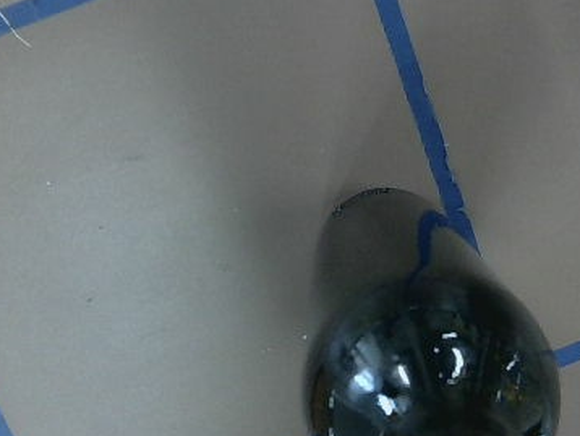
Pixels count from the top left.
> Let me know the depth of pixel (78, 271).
14.1 in
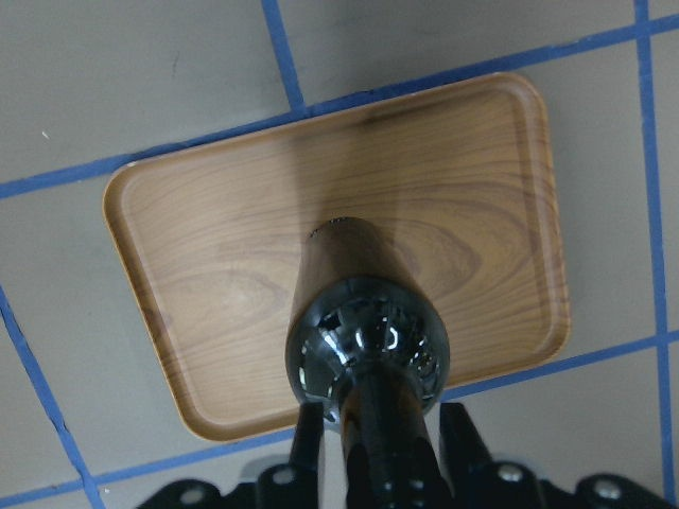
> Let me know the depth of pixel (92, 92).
12.7 in
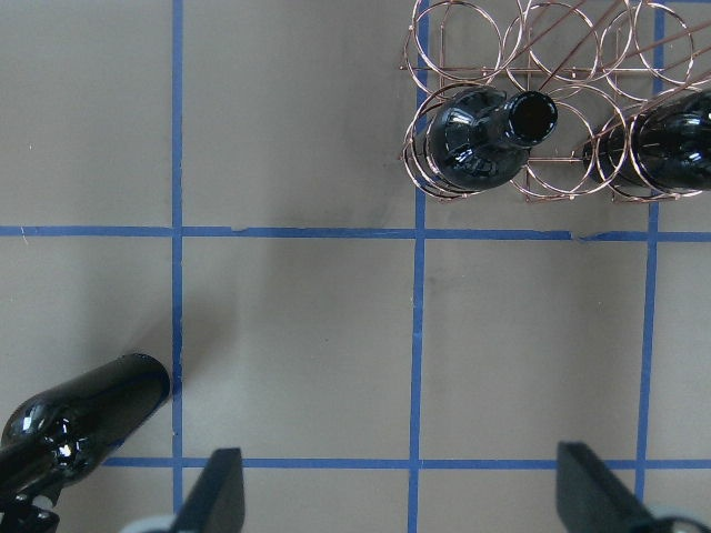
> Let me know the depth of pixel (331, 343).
20.7 in
